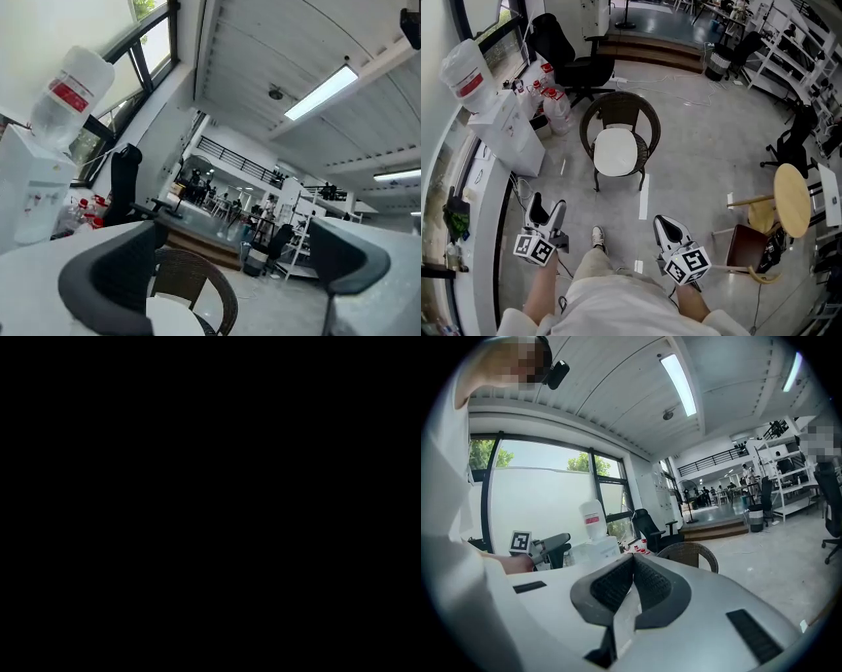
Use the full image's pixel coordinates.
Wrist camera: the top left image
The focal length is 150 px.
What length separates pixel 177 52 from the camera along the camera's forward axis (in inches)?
76.98

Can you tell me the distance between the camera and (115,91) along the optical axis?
58.26 inches

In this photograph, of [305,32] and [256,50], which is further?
[256,50]

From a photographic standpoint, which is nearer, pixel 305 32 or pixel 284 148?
pixel 305 32

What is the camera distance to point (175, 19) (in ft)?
4.425

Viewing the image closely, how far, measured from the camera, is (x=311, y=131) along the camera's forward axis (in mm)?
2583

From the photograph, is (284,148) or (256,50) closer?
(256,50)

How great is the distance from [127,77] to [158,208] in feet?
4.917

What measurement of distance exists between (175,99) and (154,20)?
122.0cm

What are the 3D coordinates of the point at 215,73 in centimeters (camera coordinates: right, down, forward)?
(4.9, -167.8, 245.2)

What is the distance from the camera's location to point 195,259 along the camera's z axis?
883 millimetres

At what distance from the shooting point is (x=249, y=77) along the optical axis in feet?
7.120

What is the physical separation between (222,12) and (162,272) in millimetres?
2506

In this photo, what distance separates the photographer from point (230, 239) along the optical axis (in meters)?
3.664

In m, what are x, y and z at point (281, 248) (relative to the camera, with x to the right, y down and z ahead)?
(1.372, 1.680, 2.813)

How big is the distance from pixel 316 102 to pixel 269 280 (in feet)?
9.895

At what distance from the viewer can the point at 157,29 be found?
1.329m
